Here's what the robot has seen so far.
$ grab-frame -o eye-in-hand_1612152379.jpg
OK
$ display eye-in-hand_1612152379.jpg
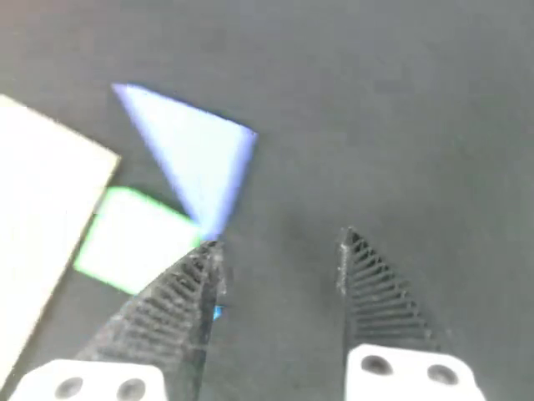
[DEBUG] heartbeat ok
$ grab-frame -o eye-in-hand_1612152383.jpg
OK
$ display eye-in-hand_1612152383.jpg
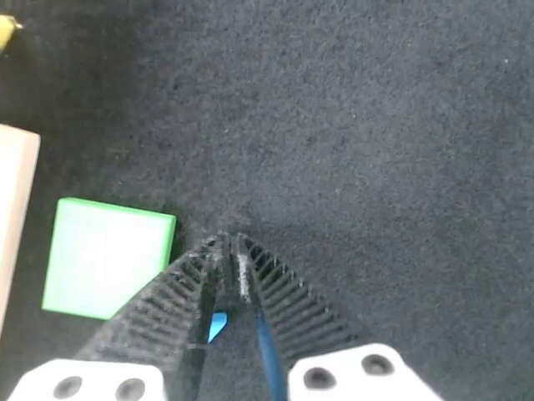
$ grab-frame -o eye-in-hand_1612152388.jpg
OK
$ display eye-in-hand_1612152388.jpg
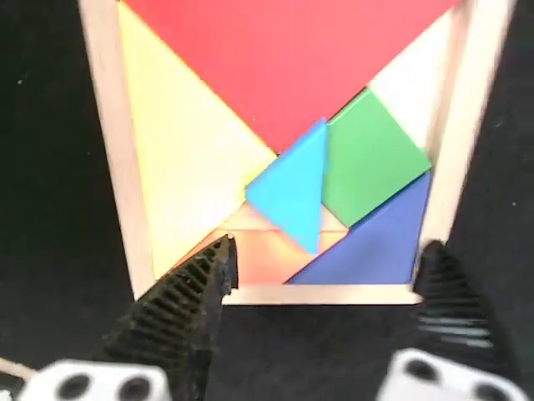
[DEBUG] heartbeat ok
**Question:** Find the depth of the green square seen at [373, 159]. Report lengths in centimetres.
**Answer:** Around 12.8cm.

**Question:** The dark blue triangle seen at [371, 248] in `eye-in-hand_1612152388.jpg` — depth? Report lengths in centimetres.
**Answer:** Around 14.7cm.

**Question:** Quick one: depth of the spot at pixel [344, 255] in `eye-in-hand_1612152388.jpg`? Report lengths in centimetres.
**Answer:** Around 14.8cm.

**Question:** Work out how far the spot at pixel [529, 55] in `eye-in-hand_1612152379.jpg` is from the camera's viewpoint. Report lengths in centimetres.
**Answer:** Around 16.6cm.

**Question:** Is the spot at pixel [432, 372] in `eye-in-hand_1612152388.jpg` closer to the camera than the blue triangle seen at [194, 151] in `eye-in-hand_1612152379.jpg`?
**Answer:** Yes.

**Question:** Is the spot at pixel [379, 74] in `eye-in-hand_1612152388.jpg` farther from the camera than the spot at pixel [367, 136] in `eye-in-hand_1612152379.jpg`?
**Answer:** No.

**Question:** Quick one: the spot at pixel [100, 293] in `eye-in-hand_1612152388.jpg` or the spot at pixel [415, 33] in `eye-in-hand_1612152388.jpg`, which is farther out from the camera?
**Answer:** The spot at pixel [100, 293] in `eye-in-hand_1612152388.jpg`.

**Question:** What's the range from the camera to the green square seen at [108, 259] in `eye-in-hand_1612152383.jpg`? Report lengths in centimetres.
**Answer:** Around 11.9cm.

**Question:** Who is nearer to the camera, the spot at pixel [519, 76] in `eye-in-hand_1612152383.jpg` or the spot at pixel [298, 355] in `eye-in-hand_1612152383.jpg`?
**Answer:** The spot at pixel [298, 355] in `eye-in-hand_1612152383.jpg`.

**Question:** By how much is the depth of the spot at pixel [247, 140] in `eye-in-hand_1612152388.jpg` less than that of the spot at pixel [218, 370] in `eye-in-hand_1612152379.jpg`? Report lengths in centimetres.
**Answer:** 4.3cm.

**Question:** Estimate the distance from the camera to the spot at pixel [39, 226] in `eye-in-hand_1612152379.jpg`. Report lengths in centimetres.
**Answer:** Around 14.9cm.

